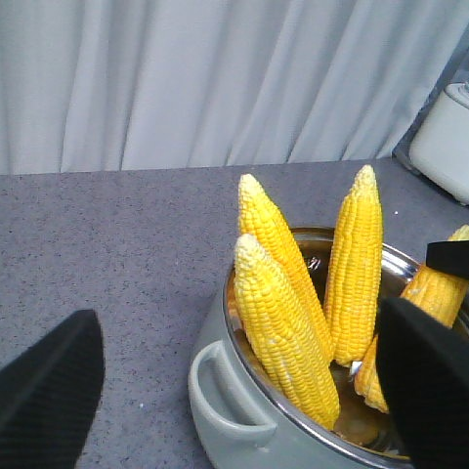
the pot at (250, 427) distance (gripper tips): 21.1 cm
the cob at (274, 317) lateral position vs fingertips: 2.7 cm to the right
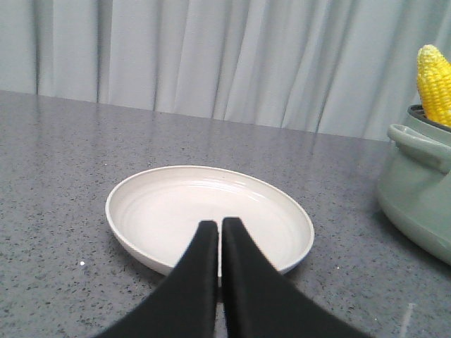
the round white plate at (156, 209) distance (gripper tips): 25.2 cm
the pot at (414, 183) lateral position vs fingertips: 20.5 cm to the right
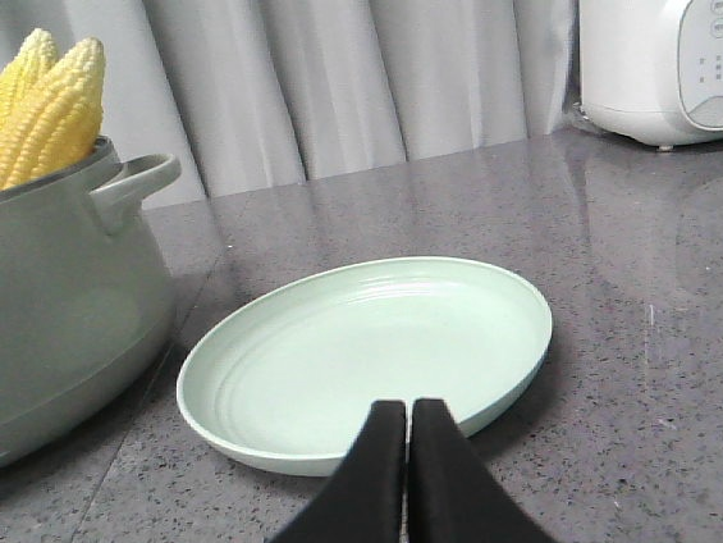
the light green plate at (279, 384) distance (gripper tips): 24.4 cm
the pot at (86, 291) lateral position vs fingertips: 16.3 cm to the left
